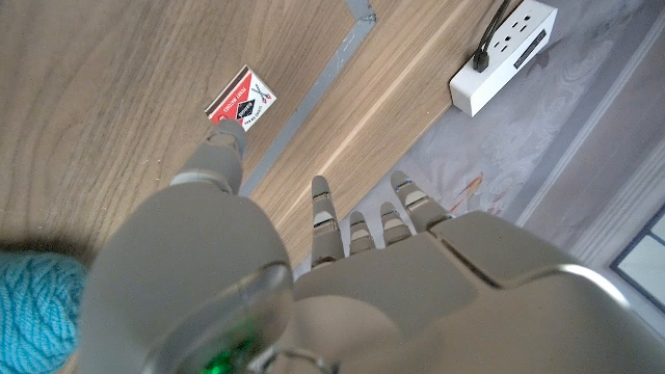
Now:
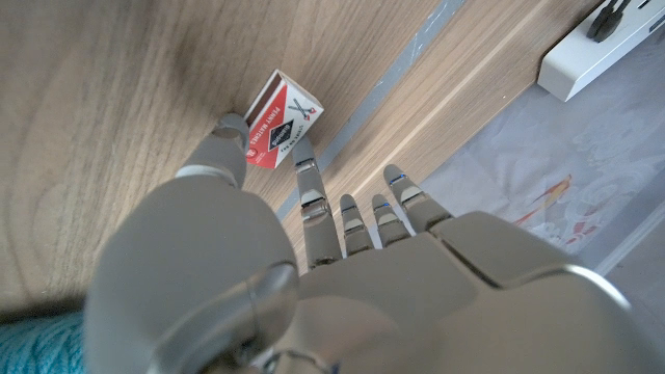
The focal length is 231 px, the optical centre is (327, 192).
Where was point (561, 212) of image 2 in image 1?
[477, 201]
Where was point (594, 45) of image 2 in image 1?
[478, 74]
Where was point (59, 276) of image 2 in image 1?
[56, 213]
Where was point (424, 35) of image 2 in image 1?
[344, 53]
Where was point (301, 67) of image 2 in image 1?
[255, 63]
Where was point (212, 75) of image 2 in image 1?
[194, 59]
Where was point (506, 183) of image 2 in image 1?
[438, 181]
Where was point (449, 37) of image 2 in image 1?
[364, 57]
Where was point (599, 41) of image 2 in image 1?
[480, 71]
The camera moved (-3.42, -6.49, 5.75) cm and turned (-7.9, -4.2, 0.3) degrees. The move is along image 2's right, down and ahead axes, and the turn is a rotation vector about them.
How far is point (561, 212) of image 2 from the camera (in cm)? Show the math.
In image 1: (477, 201)
Lens distortion: small
Without the rotation = (477, 201) rotated by (7.9, 4.2, -0.3) degrees = (503, 168)
Disparity in x = 503 - 561 = -58 px
Pixels from centre = 503 - 327 = 176 px
Depth = (focal length · move right - pixels from centre · move ahead) / disparity = (231 · (-3.42) - 176 · 5.75) / (-58) = (-790.02 - 1012) / (-58) = -1802.02 / (-58) = 31.1 cm
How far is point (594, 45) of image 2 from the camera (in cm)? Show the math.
In image 1: (478, 74)
Lens distortion: small, but non-square pixels can throw off triangulation
Depth by eye ≈ 24.6 cm
